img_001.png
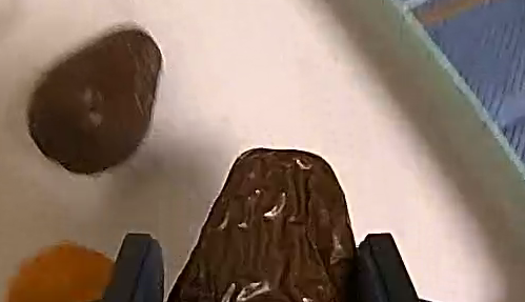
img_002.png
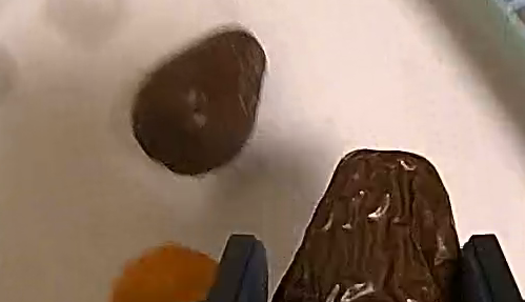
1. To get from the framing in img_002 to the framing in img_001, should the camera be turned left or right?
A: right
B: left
A
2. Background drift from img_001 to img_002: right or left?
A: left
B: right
B
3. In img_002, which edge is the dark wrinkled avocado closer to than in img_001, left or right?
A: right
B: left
A
